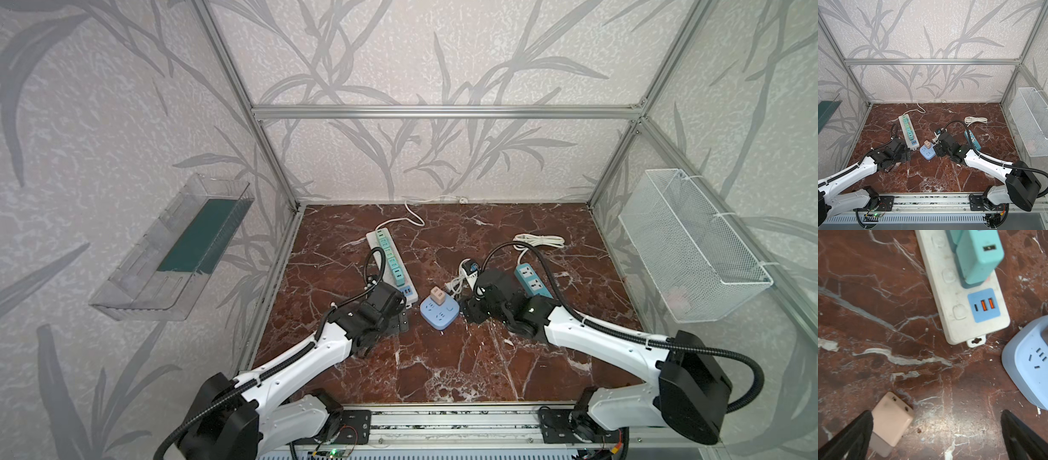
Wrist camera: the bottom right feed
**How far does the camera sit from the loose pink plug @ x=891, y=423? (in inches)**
roughly 5.5 inches

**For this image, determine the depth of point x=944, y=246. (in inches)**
roughly 6.0 inches

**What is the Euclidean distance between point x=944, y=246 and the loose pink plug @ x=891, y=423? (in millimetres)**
roughly 197 millimetres

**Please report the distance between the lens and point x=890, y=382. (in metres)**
roughly 0.167 metres

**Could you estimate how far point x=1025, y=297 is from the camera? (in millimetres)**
roughly 192 millimetres

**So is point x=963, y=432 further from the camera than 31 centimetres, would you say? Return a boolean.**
false

